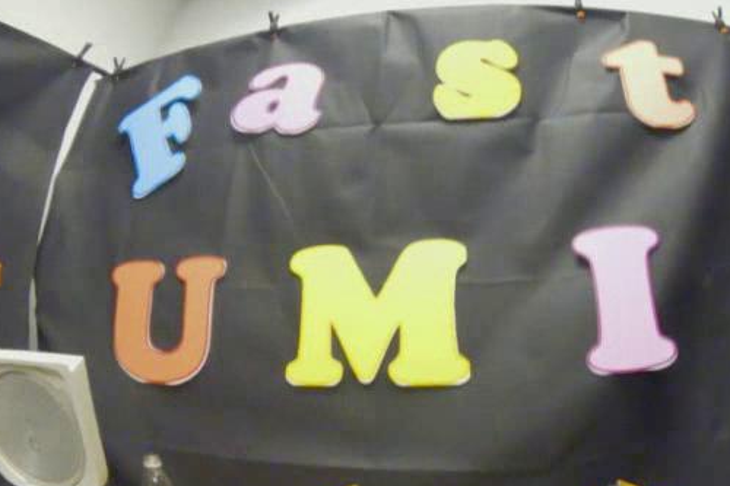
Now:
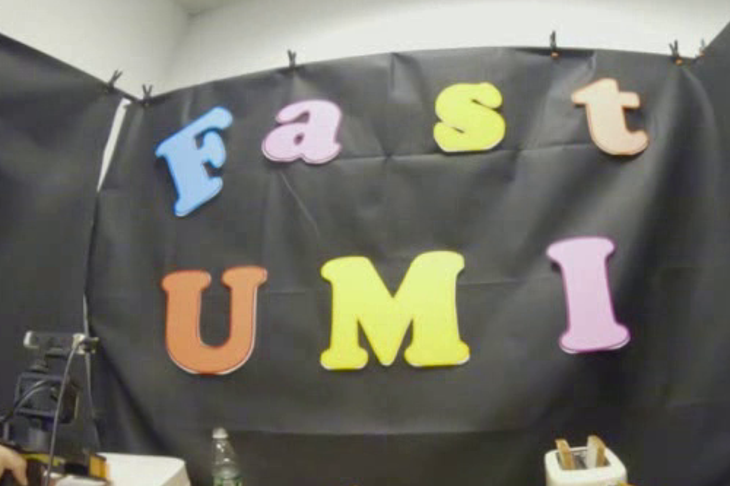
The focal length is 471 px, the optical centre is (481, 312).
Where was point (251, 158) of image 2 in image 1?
[219, 131]
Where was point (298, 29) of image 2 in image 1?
[293, 2]
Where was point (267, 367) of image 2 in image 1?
[225, 379]
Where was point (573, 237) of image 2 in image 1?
[605, 226]
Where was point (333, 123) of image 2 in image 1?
[314, 88]
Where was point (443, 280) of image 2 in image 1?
[439, 277]
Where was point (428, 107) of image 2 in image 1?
[428, 68]
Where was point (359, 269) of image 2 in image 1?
[336, 260]
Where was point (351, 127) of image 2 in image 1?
[334, 92]
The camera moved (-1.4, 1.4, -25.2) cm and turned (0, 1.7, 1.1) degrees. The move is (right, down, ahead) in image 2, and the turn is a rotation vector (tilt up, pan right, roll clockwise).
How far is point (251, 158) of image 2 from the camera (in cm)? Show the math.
In image 1: (219, 131)
Lens distortion: too large to triangulate
Depth by eye ≈ 116.4 cm
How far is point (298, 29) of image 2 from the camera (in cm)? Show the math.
In image 1: (293, 2)
Lens distortion: too large to triangulate
Depth by eye ≈ 164.8 cm
